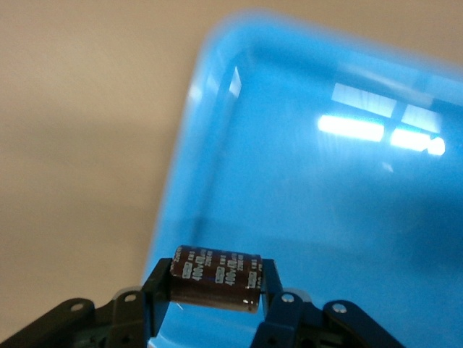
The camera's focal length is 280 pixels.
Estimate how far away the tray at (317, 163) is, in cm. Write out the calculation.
Real size ≈ 20.1 cm
Edges: (306, 290), (372, 44)
Apparent size = sqrt((372 - 306)^2 + (290 - 44)^2) = 255 px
Distance = focal length * real size / apparent size = 280 * 20.1 / 255 = 22.1 cm
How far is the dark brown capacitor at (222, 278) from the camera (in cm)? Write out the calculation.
Real size ≈ 4.4 cm
Edges: (170, 272), (260, 284)
Apparent size = sqrt((260 - 170)^2 + (284 - 272)^2) = 91 px
Distance = focal length * real size / apparent size = 280 * 4.4 / 91 = 13.5 cm
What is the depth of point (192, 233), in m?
0.232
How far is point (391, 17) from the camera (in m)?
0.203
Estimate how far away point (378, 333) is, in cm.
9.3
